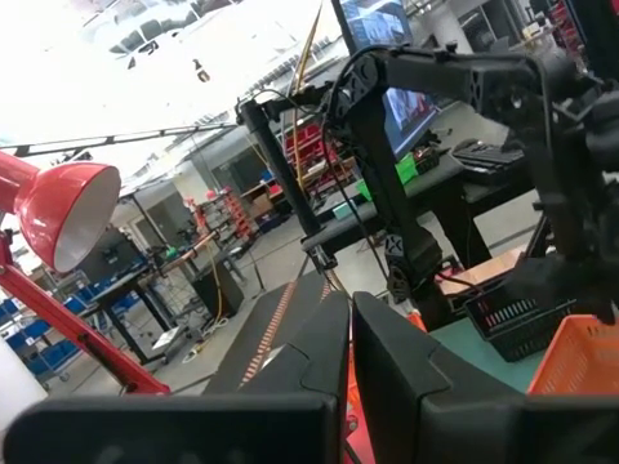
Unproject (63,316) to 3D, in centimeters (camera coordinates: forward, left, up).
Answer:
(44.5, 26.3, -9.0)

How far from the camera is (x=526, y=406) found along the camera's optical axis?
0.035 meters

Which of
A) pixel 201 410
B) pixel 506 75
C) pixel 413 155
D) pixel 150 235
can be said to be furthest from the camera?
pixel 150 235

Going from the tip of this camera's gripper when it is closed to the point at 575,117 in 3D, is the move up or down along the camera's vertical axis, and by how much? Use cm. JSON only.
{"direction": "up", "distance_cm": 11.7}

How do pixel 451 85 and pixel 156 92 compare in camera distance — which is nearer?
pixel 451 85

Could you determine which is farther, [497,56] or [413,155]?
[413,155]

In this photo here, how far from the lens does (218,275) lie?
168.53 inches

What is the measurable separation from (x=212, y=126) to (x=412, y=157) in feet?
13.094

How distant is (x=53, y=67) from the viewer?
12.507ft

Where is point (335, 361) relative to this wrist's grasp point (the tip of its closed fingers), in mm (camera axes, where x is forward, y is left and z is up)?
(-43, 7, 0)

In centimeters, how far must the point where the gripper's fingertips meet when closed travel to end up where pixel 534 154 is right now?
34.7

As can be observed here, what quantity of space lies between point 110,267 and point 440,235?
12.572 feet

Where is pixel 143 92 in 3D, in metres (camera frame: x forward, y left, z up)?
(4.588, 1.819, 1.534)

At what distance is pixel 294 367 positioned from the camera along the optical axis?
0.065 m

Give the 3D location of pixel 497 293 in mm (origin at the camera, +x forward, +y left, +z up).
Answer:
(583, -264, -86)

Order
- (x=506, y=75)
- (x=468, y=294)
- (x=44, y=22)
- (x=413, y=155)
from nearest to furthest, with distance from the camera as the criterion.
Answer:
1. (x=506, y=75)
2. (x=468, y=294)
3. (x=413, y=155)
4. (x=44, y=22)

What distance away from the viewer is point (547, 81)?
13.90 inches

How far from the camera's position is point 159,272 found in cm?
430.9

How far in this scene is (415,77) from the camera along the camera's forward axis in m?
0.451

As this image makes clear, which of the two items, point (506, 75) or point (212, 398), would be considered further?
point (506, 75)

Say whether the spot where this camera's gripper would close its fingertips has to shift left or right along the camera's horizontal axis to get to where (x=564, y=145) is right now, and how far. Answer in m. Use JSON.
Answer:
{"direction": "right", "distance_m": 0.212}

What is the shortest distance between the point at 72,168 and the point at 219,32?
15.533ft

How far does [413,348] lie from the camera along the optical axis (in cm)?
7.2

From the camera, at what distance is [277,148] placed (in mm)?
1081

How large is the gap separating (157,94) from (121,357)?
465.5 cm

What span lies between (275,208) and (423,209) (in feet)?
13.122

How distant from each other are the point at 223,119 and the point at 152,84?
0.838 m
